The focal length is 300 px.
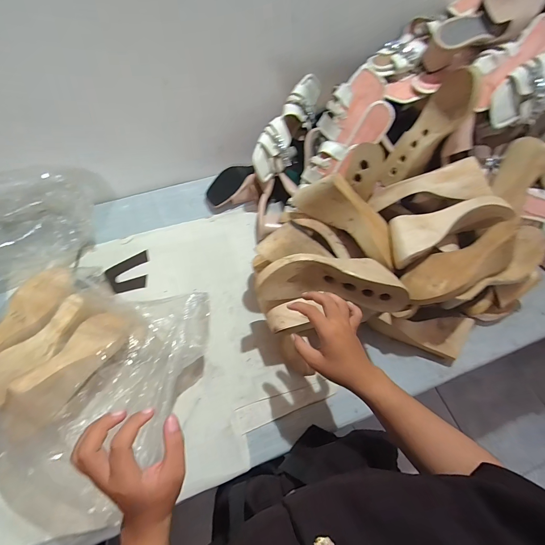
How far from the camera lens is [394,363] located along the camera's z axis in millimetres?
600

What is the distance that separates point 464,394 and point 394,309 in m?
1.093

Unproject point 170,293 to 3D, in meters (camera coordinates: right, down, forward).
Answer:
(-0.226, 0.046, 0.670)

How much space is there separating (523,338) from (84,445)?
0.811 m

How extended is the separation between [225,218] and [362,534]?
0.663 meters

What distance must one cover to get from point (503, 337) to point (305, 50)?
793 mm

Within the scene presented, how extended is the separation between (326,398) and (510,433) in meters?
1.144

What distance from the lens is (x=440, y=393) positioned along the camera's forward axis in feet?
4.227

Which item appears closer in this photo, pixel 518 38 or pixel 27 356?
pixel 27 356

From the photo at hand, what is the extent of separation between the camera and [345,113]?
22.89 inches

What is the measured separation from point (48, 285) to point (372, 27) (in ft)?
2.818

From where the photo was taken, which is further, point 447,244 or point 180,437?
point 447,244

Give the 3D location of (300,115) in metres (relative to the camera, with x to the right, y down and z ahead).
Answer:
(0.063, -0.357, 0.686)

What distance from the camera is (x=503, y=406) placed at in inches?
48.39

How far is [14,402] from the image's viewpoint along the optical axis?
41.3 cm

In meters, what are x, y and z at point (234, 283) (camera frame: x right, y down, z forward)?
(-0.086, 0.025, 0.679)

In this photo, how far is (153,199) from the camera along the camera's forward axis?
79.5 centimetres

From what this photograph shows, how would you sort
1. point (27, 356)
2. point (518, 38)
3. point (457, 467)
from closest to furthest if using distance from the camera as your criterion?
point (457, 467) → point (27, 356) → point (518, 38)

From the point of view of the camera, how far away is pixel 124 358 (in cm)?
44.7

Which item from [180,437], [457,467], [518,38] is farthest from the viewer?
[518,38]

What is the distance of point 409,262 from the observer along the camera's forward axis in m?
0.516

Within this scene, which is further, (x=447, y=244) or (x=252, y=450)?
(x=447, y=244)

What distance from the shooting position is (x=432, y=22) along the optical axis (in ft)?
1.907
